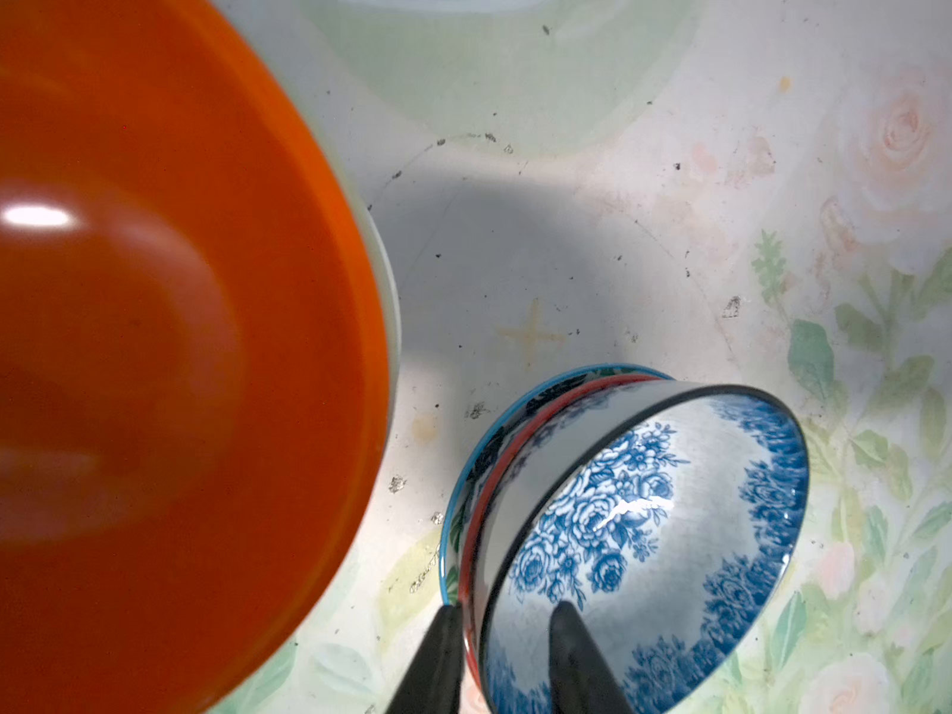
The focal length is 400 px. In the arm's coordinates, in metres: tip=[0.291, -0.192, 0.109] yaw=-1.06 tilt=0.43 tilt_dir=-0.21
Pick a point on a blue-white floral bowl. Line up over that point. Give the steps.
Blue-white floral bowl: at (659, 536)
Where the gripper would land: (497, 584)
Gap right in the image ≈ 0.084 m
Gap up in the image ≈ -0.024 m (measured in the arm's xy plane; from this camera angle, the point appears above the landing spot)
Image right, in the arm's axes = (cos(yaw), sin(yaw)) = (cos(-1.06), sin(-1.06)) = (0.489, -0.872)
Image up, in the arm's axes = (-sin(yaw), cos(yaw)) = (0.872, 0.489)
Move = gap right × image right + gap up × image up = 0.084 × (0.489, -0.872) + (-0.024) × (0.872, 0.489) = (0.020, -0.085) m
New position = tip + move = (0.291, -0.192) + (0.020, -0.085) = (0.311, -0.277) m
Length of the move = √(0.020² + (-0.085)²) = 0.087 m
Already lined up (within 0.02 m)? 0.087 ≥ 0.02, so no
